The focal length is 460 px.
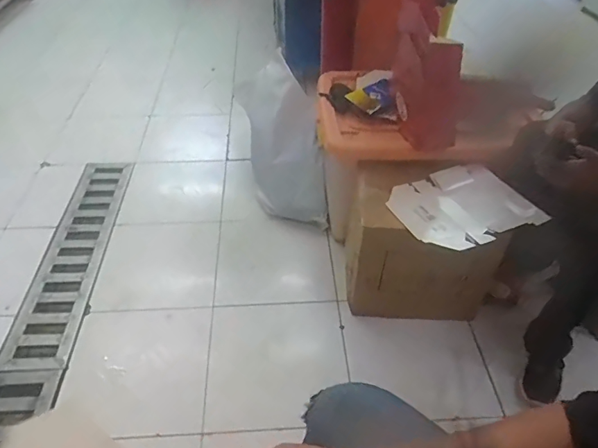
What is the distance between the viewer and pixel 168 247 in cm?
167.7

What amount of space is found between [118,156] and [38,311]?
929 millimetres

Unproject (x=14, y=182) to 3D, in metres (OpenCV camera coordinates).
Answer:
(-1.225, -0.181, 2.001)

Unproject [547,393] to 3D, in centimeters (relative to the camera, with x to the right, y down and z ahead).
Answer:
(72.9, 49.7, 135.9)

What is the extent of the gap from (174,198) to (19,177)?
691 millimetres

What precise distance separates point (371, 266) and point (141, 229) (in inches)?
33.83

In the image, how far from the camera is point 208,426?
3.922ft

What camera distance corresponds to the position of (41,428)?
48.24 inches

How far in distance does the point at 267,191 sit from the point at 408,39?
2.891ft

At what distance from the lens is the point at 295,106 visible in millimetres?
1773

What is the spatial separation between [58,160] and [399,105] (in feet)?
5.094

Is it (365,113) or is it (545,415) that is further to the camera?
(365,113)

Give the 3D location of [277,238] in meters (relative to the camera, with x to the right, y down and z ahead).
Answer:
(-0.081, 0.054, 1.771)

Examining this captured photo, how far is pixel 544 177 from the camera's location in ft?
3.472

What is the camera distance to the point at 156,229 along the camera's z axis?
5.568 feet

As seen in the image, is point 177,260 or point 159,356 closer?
point 159,356

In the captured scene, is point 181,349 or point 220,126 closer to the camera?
point 181,349

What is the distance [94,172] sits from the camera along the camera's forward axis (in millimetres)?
2004

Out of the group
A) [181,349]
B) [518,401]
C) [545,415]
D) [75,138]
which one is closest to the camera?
[545,415]

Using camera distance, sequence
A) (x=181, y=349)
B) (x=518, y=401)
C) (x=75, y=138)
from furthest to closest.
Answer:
(x=75, y=138) > (x=181, y=349) > (x=518, y=401)

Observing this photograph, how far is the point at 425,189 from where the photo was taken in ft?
4.367

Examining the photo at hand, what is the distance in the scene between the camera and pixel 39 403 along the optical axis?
1.258 metres

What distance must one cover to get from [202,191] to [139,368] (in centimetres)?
80.5
